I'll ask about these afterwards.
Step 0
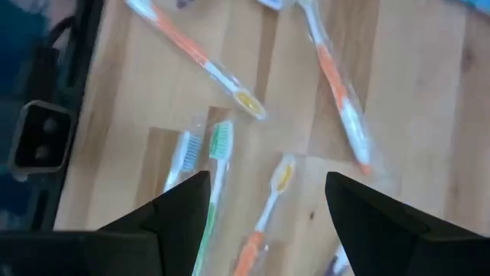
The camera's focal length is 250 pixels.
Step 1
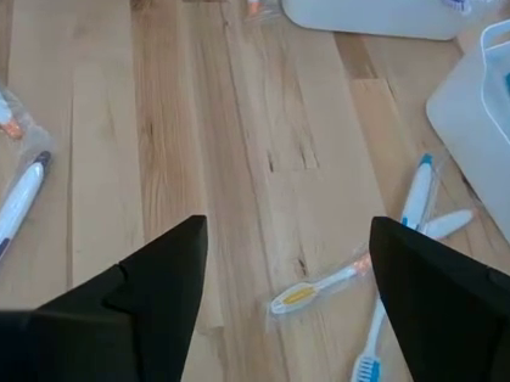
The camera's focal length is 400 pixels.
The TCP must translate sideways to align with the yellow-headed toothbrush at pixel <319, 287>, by 3.5cm to the right.
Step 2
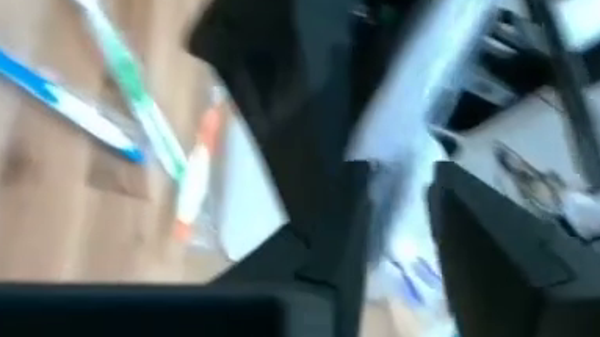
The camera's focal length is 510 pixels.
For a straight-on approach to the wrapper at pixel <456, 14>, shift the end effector 1.3cm to the right and 3.2cm up.
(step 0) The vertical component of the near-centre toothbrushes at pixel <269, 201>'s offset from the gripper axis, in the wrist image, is 6.3cm down.
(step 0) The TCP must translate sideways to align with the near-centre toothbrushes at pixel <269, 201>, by 1.0cm to the right.
